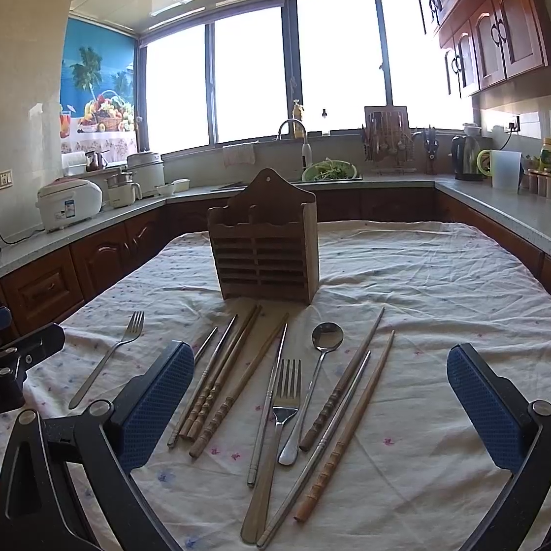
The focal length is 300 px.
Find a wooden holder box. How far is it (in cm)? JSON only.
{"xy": [264, 234], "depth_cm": 39.7}
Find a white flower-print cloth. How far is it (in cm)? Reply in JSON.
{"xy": [415, 481], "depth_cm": 15.5}
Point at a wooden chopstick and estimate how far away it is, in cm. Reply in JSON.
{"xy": [234, 394], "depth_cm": 25.2}
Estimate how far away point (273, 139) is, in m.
2.01
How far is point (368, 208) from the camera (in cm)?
141.3
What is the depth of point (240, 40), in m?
1.85
